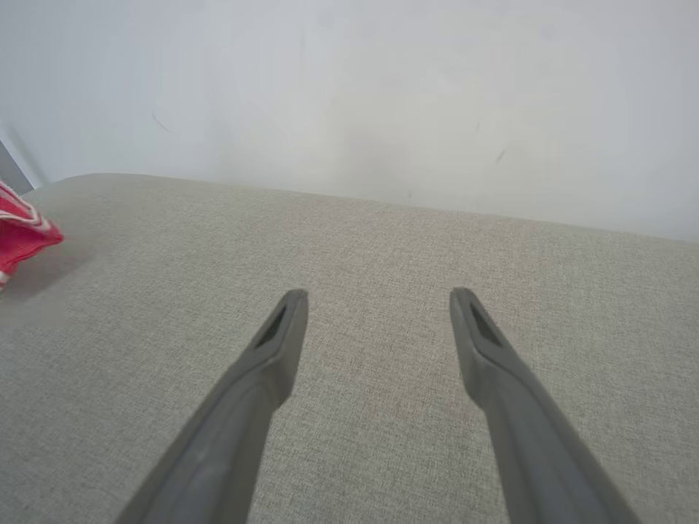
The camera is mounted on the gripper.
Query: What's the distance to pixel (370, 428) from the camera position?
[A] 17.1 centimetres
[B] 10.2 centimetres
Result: [A] 17.1 centimetres
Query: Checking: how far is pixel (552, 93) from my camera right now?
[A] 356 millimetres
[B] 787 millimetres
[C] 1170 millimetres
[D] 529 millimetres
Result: [A] 356 millimetres
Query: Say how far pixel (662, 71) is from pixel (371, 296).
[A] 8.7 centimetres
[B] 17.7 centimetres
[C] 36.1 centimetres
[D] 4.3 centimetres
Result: [C] 36.1 centimetres
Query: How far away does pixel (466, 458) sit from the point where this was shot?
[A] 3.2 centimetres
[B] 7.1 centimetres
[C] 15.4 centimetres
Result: [C] 15.4 centimetres
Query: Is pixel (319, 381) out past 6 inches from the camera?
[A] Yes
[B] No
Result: [A] Yes
